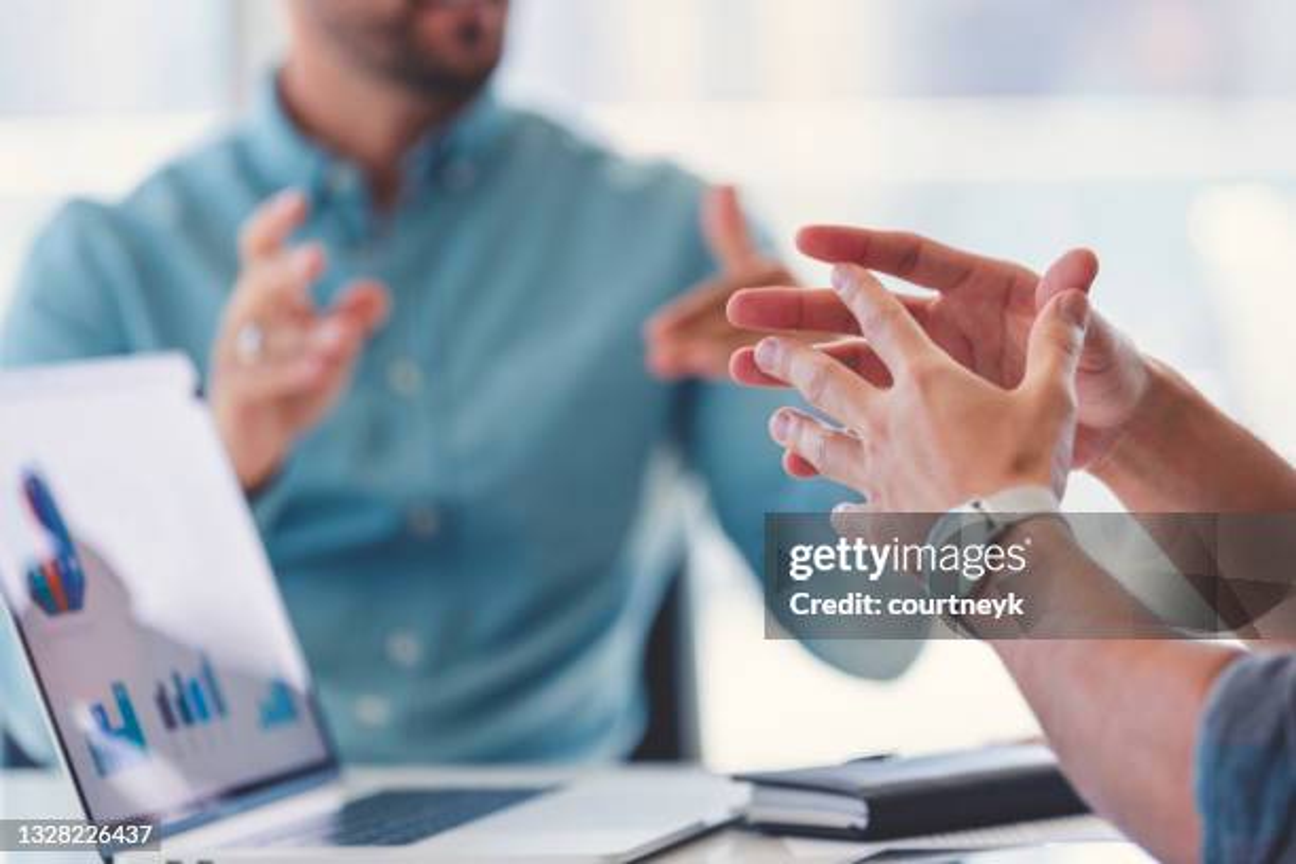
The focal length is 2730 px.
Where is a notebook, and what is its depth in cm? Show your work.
Position in the image: (913, 795)
Edges: (748, 807), (1070, 786)
Apparent size = sqrt((1070 - 748)**2 + (807 - 786)**2) = 323 px
Physical size ~ 15.7 cm
Distance = focal length * physical size / apparent size = 2730 * 15.7 / 323 = 132.7 cm
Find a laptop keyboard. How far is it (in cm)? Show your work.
Position in the image: (394, 818)
Edges: (248, 843), (545, 790)
Apparent size = sqrt((545 - 248)**2 + (843 - 790)**2) = 302 px
Physical size ~ 15.5 cm
Distance = focal length * physical size / apparent size = 2730 * 15.5 / 302 = 140.1 cm
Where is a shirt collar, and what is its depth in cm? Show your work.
Position in the image: (329, 166)
Edges: (253, 147), (498, 140)
Apparent size = sqrt((498 - 253)**2 + (147 - 140)**2) = 245 px
Physical size ~ 17.7 cm
Distance = focal length * physical size / apparent size = 2730 * 17.7 / 245 = 197.2 cm
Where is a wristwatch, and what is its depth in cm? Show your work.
Position in the image: (979, 534)
Edges: (928, 594), (1030, 486)
Apparent size = sqrt((1030 - 928)**2 + (594 - 486)**2) = 149 px
Physical size ~ 5.9 cm
Distance = focal length * physical size / apparent size = 2730 * 5.9 / 149 = 108.1 cm
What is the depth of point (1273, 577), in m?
1.251
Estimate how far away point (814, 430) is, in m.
1.172
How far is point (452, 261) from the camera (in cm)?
194.5
